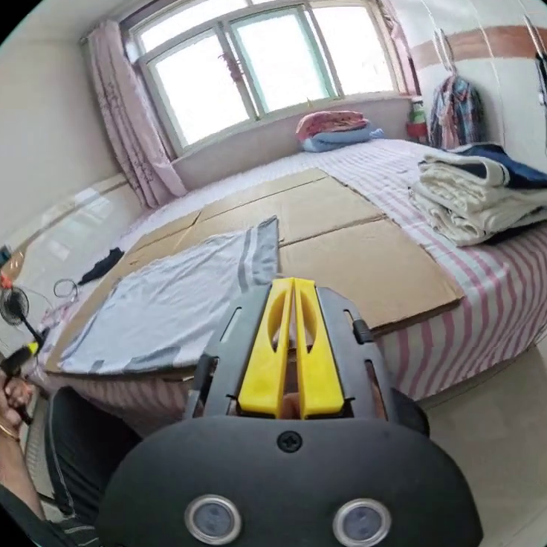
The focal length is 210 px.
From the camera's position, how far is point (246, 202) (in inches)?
53.25

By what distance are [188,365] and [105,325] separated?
62.2 cm

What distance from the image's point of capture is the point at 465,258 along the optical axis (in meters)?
0.399

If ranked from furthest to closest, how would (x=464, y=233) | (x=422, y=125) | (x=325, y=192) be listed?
(x=422, y=125)
(x=325, y=192)
(x=464, y=233)

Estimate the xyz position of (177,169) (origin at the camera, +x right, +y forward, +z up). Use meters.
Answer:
(-1.634, 3.148, 1.772)

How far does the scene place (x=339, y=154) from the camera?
192.8 cm

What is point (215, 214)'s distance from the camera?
1.411 m

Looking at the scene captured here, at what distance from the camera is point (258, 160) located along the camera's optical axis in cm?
315.7

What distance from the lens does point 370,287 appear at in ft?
1.414

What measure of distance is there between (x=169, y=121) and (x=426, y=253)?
4.384 m

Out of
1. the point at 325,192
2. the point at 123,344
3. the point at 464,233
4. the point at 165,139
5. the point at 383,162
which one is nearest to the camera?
the point at 464,233

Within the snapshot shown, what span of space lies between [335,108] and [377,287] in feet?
11.745

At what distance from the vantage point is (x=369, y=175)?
3.692ft

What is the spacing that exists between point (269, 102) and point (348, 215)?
140.92 inches

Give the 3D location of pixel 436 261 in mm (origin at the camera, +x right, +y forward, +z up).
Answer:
(399, 421, 35)

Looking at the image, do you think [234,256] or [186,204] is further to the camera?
[186,204]

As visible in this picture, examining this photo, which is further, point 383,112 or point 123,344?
point 383,112

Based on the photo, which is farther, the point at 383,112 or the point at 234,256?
the point at 383,112

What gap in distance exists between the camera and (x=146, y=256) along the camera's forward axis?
1.265m

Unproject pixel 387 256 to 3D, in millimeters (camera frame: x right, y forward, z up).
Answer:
(288, 482, 45)

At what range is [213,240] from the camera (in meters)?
0.934

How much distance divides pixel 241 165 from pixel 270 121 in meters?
0.842

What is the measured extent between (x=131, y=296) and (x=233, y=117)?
3.613m
